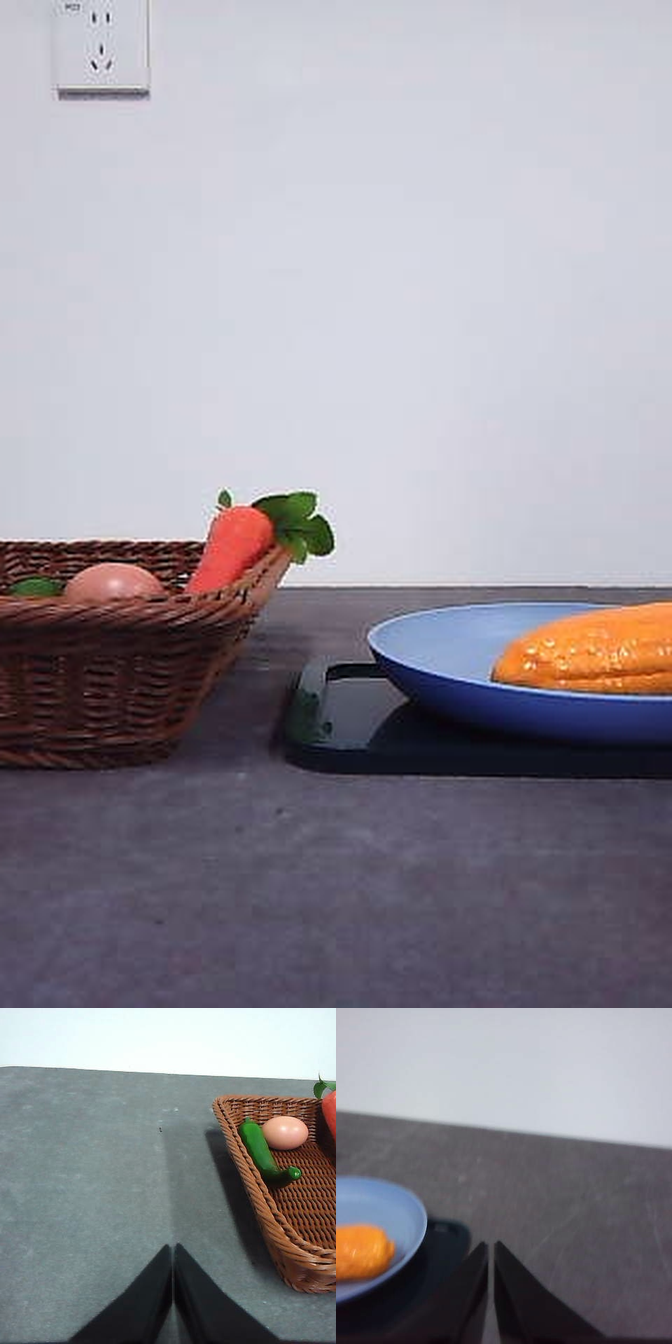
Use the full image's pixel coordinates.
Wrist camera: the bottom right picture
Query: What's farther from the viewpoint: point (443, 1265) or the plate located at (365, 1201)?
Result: It would be the plate located at (365, 1201).
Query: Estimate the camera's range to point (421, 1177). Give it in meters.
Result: Looks like 0.488 m.
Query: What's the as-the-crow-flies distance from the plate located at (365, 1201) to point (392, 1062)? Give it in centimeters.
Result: Approximately 43.7 cm.
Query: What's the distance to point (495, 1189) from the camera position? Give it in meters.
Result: It's about 0.479 m away.
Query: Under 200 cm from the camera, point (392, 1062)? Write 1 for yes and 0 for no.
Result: 1
